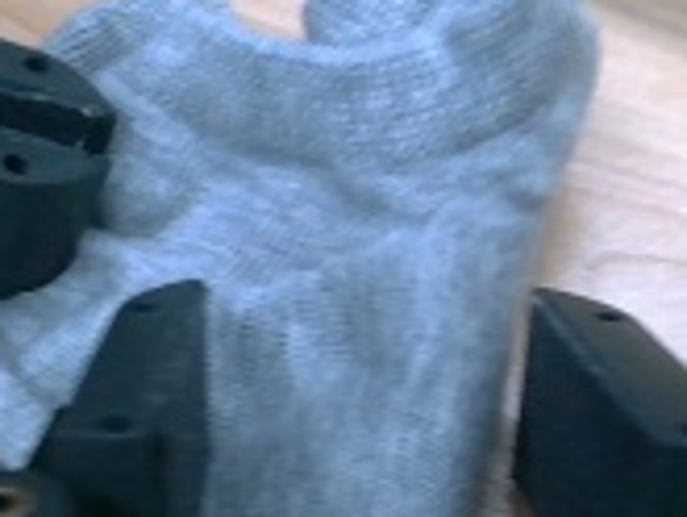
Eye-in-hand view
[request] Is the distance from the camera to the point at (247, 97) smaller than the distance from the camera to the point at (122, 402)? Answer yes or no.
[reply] no
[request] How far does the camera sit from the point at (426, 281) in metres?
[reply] 0.091 meters
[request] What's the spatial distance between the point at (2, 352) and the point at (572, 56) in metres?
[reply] 0.070 meters
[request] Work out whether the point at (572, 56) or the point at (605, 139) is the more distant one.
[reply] the point at (605, 139)
